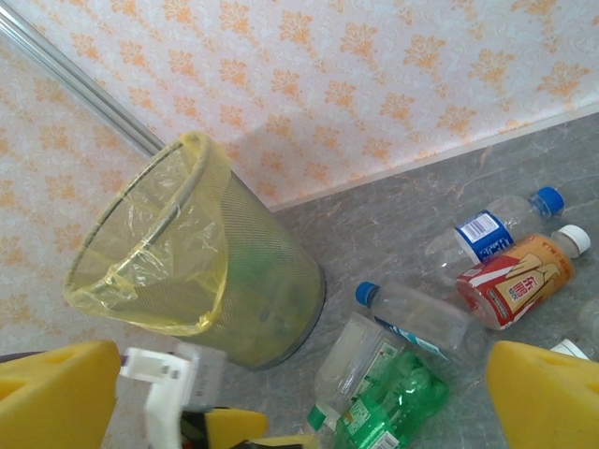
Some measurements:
The depth of the surface at (90, 135) is 718 millimetres.
The surface at (21, 327) has a depth from the camera of 573 millimetres.
Relative to the camera, the surface at (274, 112) sits at a depth of 668 millimetres.
In the real scene, the surface at (90, 135) and the surface at (196, 230) are separated by 486 millimetres, point to point.
